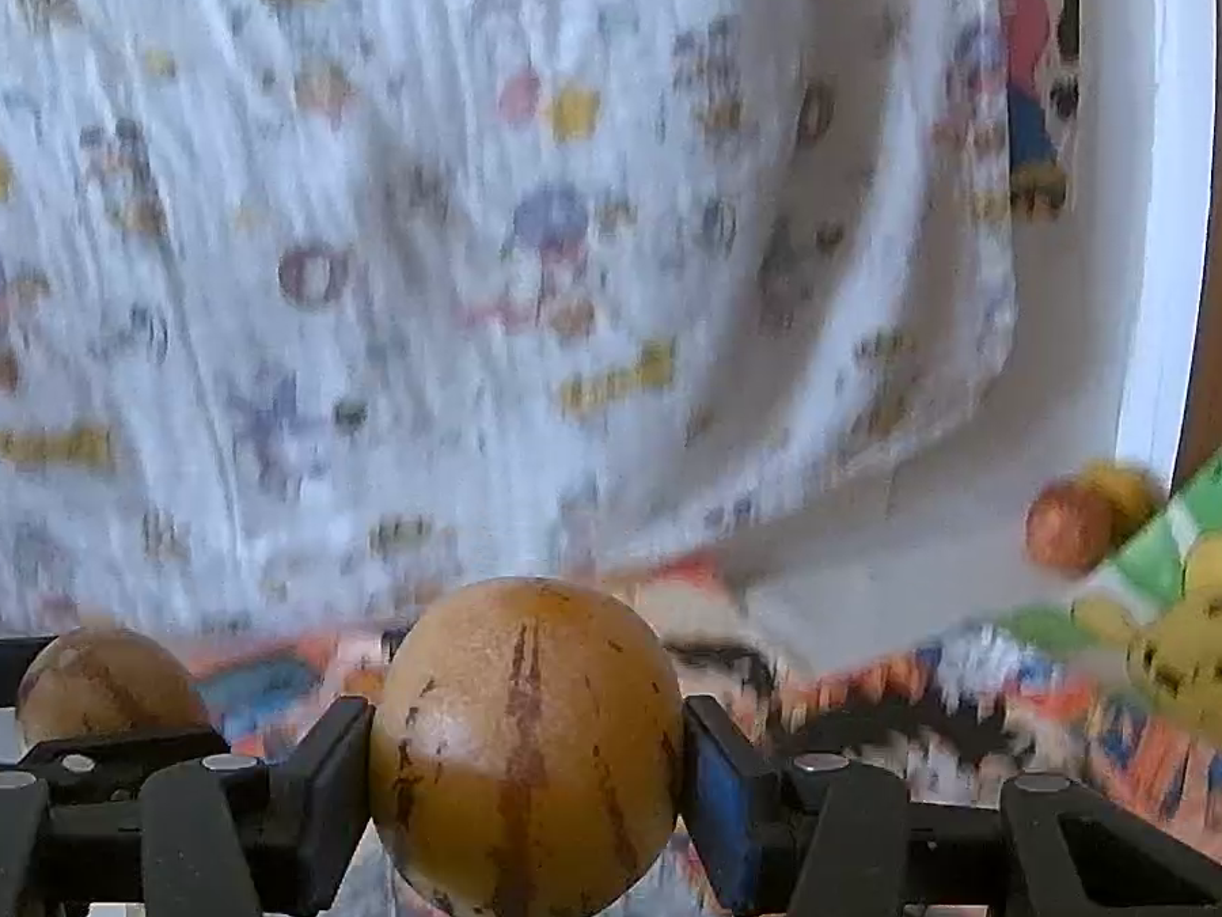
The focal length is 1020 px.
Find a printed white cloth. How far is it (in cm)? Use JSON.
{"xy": [193, 82], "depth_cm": 45.5}
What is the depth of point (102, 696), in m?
0.225
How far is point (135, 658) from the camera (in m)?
0.237
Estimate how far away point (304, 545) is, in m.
0.550
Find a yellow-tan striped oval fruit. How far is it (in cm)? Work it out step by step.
Pixel: (526, 726)
Opposite edges: (371, 755), (679, 755)
Size in the image = 679 - 371 = 308 px
Actual size ≈ 3.9 cm
Depth = focal length × actual size / size in the image = 1020 × 3.9 / 308 = 12.9 cm
